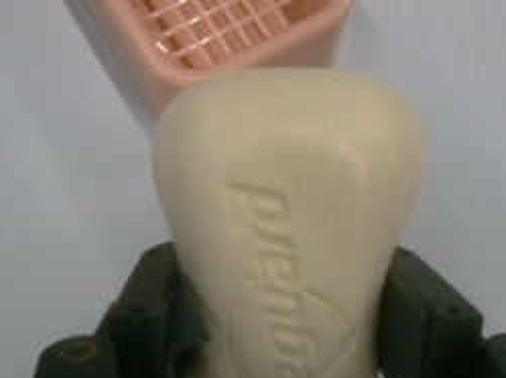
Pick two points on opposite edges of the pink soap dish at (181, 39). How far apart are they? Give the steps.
Real size ≈ 8.6 cm
Opposite edges: (122, 56), (332, 56)
Apparent size = 332 - 122 = 210 px
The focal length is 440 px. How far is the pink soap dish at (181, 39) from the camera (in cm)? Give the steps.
Depth = focal length * real size / apparent size = 440 * 8.6 / 210 = 18.0 cm
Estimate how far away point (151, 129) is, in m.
0.18
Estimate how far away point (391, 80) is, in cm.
19.0
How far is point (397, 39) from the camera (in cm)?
19.4
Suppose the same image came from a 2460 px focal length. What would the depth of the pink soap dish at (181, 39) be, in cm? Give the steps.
Depth = focal length * real size / apparent size = 2460 * 8.6 / 210 = 100.7 cm
